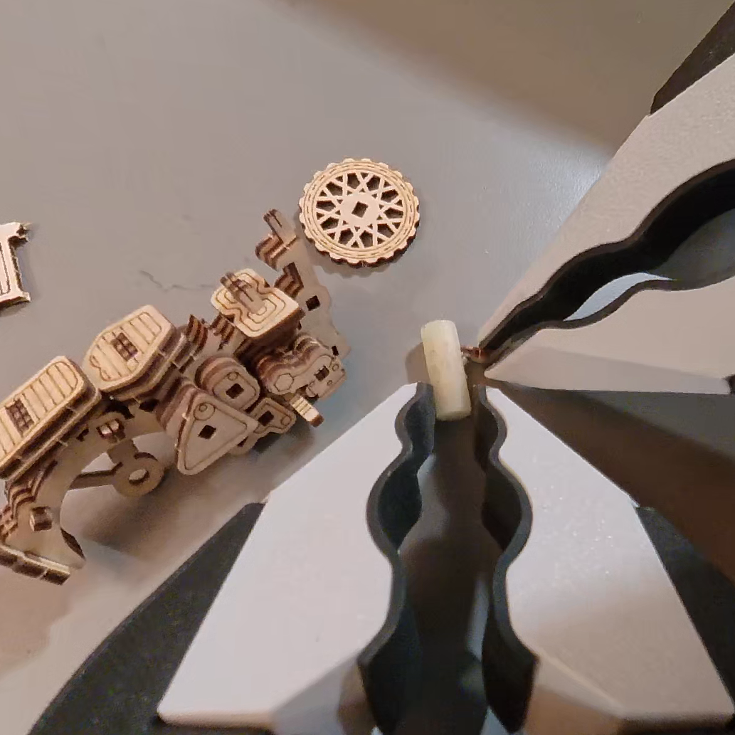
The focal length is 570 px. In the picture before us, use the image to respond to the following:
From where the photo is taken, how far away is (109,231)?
17.7 cm

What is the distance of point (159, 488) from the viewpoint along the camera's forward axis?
0.493 ft

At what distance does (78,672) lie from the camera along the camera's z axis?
70mm

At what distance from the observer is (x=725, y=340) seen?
0.099 m

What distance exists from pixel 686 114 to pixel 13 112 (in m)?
0.180

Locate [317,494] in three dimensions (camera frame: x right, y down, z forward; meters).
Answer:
(-0.008, 0.022, 0.097)

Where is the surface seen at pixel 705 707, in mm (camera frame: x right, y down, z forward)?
(38, 38, 54)

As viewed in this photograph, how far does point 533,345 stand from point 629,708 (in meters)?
0.087

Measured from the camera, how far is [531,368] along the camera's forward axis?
136mm

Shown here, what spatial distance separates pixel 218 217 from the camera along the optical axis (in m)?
0.177

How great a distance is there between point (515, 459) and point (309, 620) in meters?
0.048

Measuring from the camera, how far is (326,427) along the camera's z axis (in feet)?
0.503

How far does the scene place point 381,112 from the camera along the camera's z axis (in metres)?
0.188

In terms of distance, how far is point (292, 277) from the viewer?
0.458ft

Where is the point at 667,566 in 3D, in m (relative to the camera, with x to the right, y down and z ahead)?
(0.043, 0.029, 0.074)
